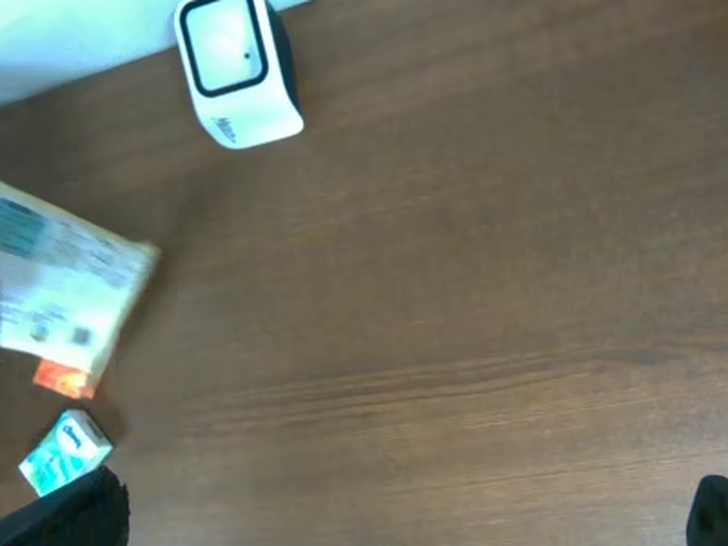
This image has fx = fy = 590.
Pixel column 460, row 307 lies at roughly 0.504 metres from the camera.
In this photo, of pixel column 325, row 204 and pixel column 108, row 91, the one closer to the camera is pixel column 325, row 204.
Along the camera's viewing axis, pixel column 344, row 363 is 0.526 metres out.
